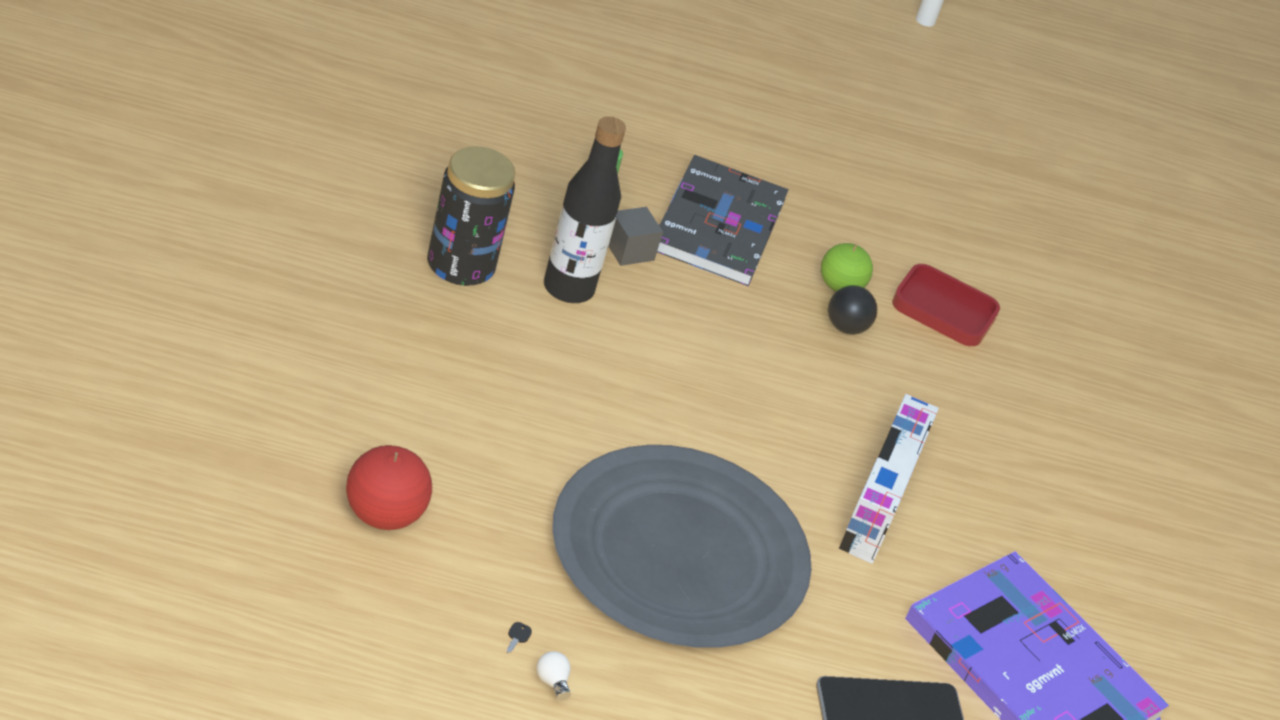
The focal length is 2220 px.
Let me check the distance from the bottle located at <587, 219> to the book located at <1029, 649>. Measure in feet. A rough figure will do. Leave out the unit.
2
What's farther from the viewpoint: the key or the tray?
tray
From where this photo was taken, how far away is the book located at <1029, 649> (feet)? A rough figure will do. Leave out the unit.
7
would the bottle be more than 0.5 ft across
(Y/N)
N
